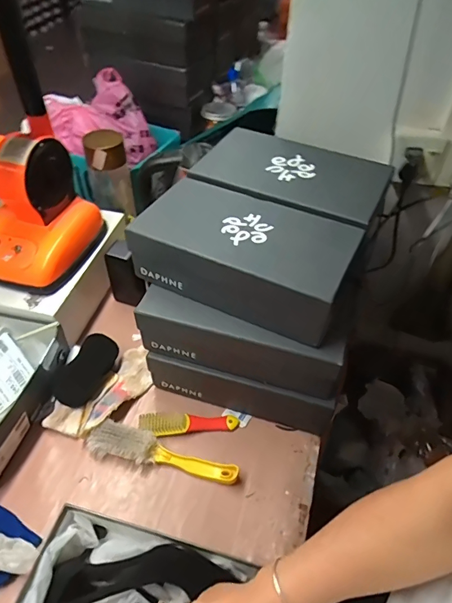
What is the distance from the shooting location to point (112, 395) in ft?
2.289

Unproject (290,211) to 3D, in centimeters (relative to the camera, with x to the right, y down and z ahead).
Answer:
(9.3, -13.0, 61.1)

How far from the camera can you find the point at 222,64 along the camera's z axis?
1.093 metres

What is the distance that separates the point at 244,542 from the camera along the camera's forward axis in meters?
0.579

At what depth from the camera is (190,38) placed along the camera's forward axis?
0.930m

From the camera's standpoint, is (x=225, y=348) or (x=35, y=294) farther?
(x=35, y=294)

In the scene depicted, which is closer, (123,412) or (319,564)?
(319,564)

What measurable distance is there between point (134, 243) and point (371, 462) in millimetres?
796

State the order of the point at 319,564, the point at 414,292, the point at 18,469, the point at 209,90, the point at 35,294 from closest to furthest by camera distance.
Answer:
1. the point at 319,564
2. the point at 18,469
3. the point at 35,294
4. the point at 414,292
5. the point at 209,90

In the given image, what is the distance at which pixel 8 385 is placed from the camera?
2.231ft

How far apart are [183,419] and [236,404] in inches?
3.50

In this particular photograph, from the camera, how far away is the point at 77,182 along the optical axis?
3.292 feet

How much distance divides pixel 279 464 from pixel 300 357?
0.194 meters

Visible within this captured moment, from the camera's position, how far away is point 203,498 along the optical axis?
2.017 ft

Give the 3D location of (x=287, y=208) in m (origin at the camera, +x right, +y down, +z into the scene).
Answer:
(0.089, -0.135, 0.616)

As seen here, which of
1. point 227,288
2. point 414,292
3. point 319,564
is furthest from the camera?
point 414,292

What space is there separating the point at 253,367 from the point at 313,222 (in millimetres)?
224

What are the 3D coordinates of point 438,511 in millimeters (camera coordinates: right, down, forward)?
(170, 168, 339)

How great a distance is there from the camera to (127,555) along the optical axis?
50.3cm

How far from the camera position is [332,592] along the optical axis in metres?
0.377

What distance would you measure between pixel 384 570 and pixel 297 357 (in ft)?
0.849

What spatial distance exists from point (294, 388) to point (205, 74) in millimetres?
841

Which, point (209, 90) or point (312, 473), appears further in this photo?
point (209, 90)
